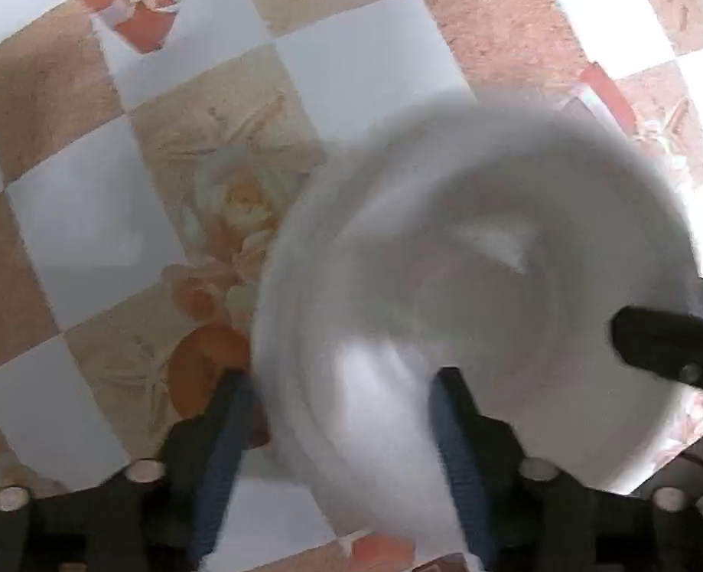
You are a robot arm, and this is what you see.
**I want to know how far the point at column 292, row 541 is from the camera. (Unit: centimetres)**
About 17.7 cm.

**Find the depth of the point at column 455, row 233. (Unit: centimetres)**
About 15.4 cm.

**Guess how far the point at column 519, row 289 is from the lens. (Unit: centimetres)**
About 16.2 cm.

**From this vantage point, how far off is the point at column 11, row 146, in centimetres?**
About 14.9 cm.

